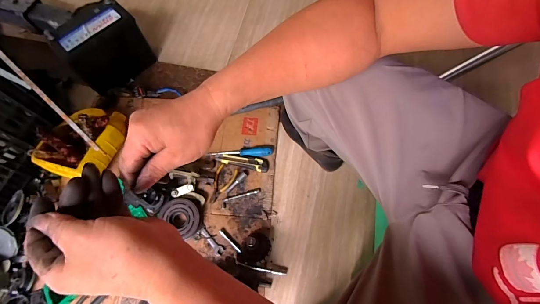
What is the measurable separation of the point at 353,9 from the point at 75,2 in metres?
1.343

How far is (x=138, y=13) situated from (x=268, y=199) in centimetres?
91.4

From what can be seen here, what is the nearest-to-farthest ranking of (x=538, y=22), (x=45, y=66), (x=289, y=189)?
(x=538, y=22) < (x=289, y=189) < (x=45, y=66)

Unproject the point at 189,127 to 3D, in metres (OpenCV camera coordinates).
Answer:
(-0.080, -0.025, 0.280)

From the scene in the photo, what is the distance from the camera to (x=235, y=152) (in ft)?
2.798

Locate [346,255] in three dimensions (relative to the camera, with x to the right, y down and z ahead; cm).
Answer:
(20.1, 27.2, 73.7)

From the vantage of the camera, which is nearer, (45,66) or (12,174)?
(12,174)

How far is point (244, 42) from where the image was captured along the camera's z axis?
1.062 metres

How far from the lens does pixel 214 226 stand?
77.5 cm

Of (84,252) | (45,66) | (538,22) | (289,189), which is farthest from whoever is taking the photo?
(45,66)

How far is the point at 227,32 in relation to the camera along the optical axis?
1085 mm

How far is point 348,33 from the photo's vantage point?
31.6cm

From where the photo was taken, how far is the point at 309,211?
79.0 cm

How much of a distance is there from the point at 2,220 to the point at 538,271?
1.115 meters

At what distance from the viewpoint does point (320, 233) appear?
0.767 meters

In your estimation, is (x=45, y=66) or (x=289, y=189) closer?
(x=289, y=189)

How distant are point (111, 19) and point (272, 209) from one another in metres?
0.734

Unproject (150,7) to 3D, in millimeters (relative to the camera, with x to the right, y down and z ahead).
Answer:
(-489, -592, 1145)

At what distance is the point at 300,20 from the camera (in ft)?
1.047

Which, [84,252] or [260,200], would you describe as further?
[260,200]

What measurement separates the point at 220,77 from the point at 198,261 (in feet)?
0.591

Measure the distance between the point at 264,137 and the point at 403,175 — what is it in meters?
0.507

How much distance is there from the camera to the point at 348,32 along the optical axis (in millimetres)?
316
